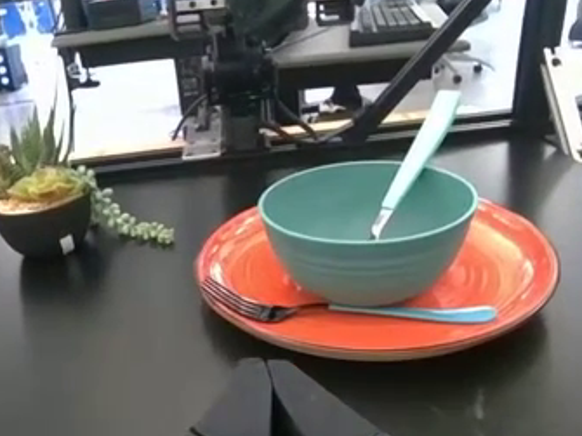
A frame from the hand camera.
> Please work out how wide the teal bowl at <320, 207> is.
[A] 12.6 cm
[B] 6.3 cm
A
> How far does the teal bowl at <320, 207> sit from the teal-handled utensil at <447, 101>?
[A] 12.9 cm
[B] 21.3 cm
A
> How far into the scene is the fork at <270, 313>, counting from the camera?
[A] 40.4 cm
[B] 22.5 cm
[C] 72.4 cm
A
